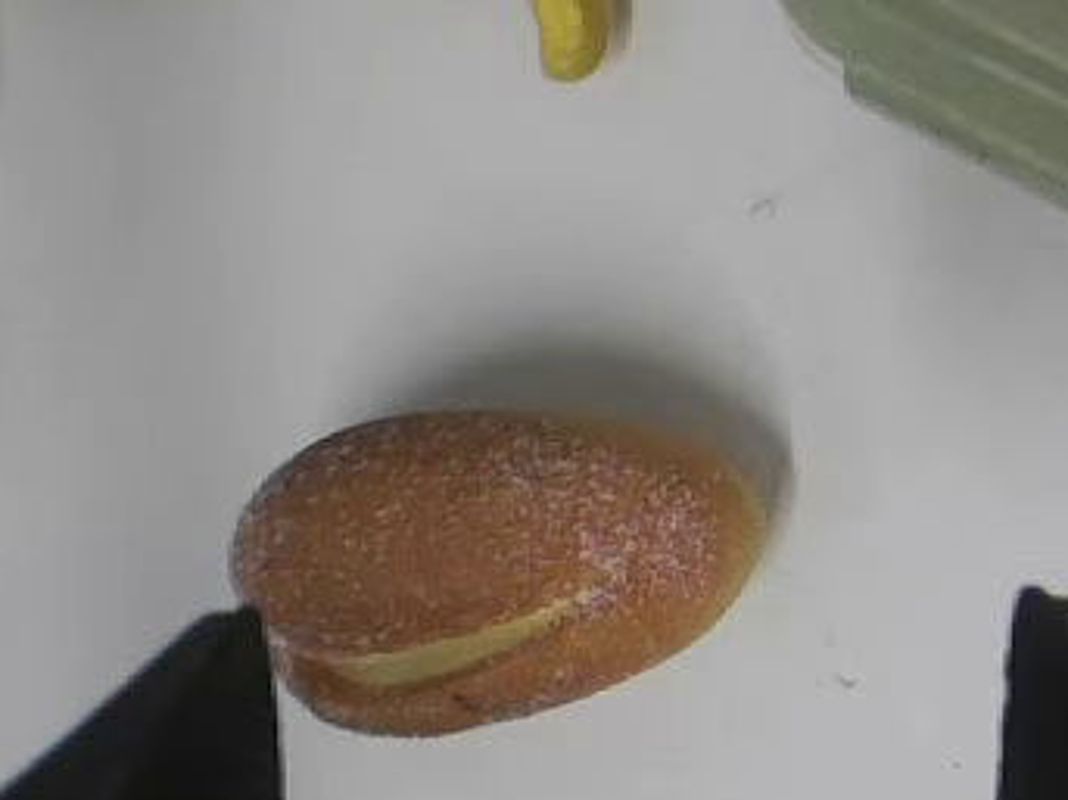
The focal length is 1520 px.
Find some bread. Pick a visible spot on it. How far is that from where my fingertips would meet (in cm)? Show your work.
Where the fingertips would meet: pixel (634, 712), depth ≈ 12.1 cm
Bread: pixel (493, 564), depth ≈ 27.5 cm
Ahead = object depth − fingertip depth = 27.5 − 12.1 = 15.4 cm
Right of the fingertips ≈ -2.7 cm
Down from the fingertips ≈ 0.6 cm
Distance = √(ahead² + right² + down²) = √(15.4² + (-2.7)² + 0.6²) = 15.6 cm
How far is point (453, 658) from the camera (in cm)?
28.2
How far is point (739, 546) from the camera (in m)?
0.290
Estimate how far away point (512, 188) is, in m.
0.343
